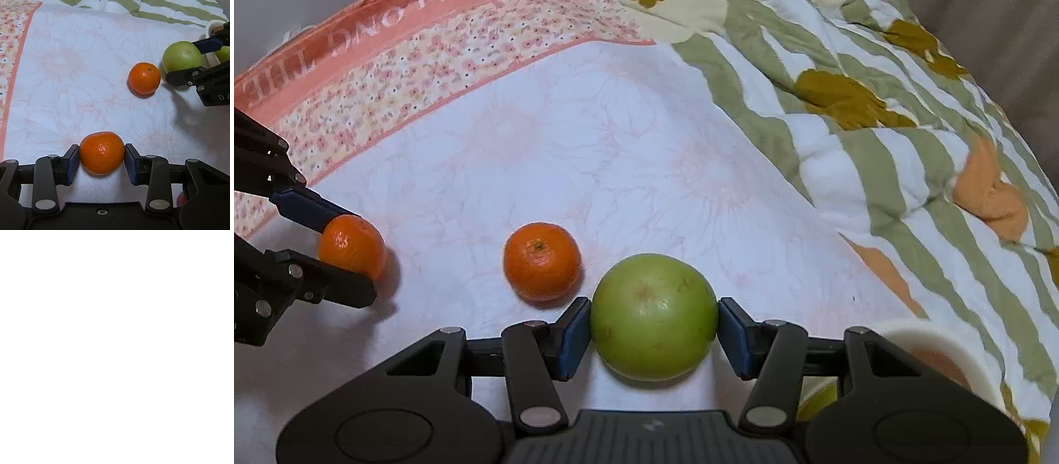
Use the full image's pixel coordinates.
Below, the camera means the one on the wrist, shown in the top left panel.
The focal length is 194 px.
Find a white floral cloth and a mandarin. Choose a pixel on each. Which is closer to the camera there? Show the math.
White floral cloth: pixel (76, 69), depth ≈ 21.8 cm
Mandarin: pixel (102, 152), depth ≈ 13.6 cm
Compare the depths: 13.6 < 21.8
Closer: mandarin
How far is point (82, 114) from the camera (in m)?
0.195
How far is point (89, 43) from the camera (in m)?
0.240
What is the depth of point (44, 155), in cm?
17.0
